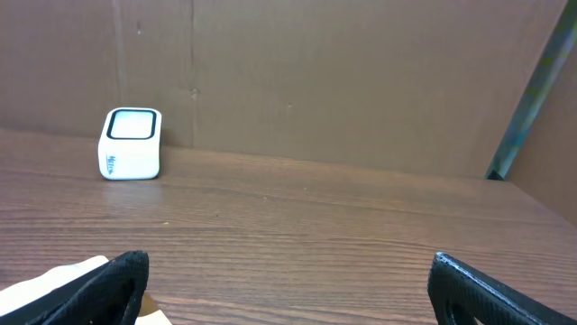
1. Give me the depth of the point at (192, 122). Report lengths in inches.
24.7
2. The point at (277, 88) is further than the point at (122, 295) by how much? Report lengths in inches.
20.5
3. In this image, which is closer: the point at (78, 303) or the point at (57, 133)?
point at (78, 303)
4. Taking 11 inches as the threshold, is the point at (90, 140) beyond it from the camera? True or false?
True.
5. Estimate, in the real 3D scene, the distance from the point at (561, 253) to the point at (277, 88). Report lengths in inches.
21.8
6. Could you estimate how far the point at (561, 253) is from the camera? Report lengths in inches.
17.7
